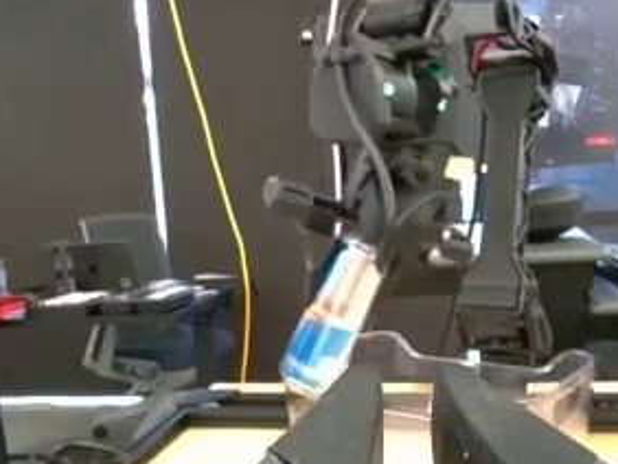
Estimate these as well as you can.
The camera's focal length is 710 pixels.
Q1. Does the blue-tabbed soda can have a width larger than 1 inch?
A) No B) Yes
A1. B) Yes

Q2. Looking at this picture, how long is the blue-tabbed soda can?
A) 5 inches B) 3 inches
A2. A) 5 inches

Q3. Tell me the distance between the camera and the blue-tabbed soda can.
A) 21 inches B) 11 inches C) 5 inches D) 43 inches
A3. A) 21 inches

